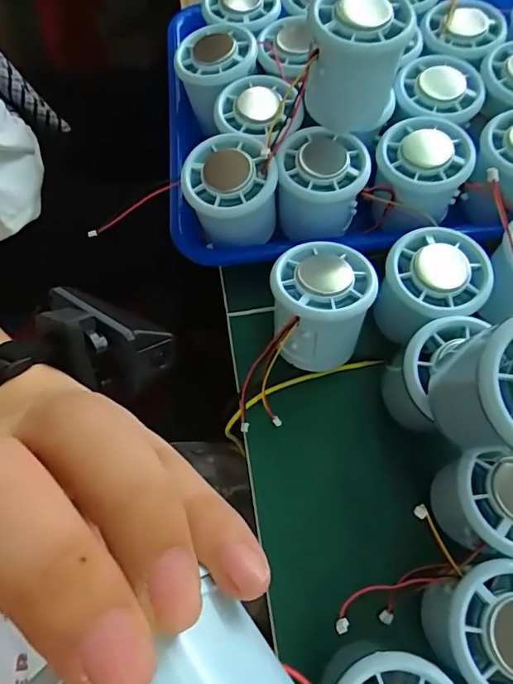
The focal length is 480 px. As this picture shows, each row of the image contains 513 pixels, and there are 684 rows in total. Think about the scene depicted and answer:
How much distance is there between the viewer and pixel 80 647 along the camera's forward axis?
0.07m

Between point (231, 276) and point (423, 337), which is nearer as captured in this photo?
point (423, 337)

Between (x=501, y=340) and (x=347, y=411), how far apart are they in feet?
0.41

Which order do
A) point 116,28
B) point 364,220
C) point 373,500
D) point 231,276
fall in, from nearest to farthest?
point 373,500 < point 231,276 < point 364,220 < point 116,28

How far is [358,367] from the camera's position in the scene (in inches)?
11.80

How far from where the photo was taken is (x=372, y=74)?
26.6 centimetres

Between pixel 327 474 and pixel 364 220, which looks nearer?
pixel 327 474

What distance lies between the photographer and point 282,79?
0.32 meters

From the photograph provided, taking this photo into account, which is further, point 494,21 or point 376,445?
point 494,21

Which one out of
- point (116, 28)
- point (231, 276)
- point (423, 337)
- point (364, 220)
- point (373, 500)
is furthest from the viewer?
point (116, 28)

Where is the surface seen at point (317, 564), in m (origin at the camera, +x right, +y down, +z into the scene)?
(0.033, 0.120, 0.259)

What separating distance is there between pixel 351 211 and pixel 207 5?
0.18m

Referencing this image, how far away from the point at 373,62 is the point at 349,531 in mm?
255

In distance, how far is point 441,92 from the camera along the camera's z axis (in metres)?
0.31

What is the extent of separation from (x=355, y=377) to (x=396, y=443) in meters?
0.05

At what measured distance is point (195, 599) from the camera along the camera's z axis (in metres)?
0.09

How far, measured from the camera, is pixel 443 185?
27.9 cm

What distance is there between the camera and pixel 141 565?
85 mm

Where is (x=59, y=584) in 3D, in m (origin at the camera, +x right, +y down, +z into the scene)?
(-0.030, 0.037, 0.074)

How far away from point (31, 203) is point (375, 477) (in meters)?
0.43

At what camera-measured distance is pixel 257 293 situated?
0.31 m

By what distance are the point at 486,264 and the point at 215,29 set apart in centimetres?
23.9

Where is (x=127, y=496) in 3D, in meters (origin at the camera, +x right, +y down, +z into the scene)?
(-0.023, 0.028, 0.086)
